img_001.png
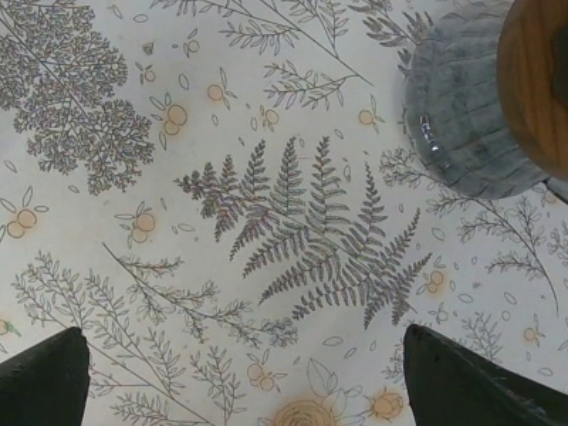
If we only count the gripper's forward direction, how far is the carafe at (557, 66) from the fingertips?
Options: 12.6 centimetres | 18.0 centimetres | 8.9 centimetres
12.6 centimetres

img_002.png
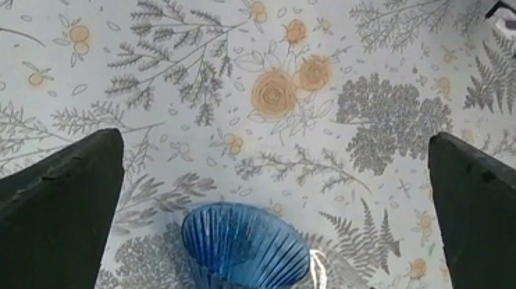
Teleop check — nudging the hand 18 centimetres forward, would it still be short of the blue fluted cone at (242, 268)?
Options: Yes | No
No

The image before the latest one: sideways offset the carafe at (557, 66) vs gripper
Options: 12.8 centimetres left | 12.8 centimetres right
12.8 centimetres right

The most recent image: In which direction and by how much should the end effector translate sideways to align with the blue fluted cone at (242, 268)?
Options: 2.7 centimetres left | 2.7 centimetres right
2.7 centimetres left

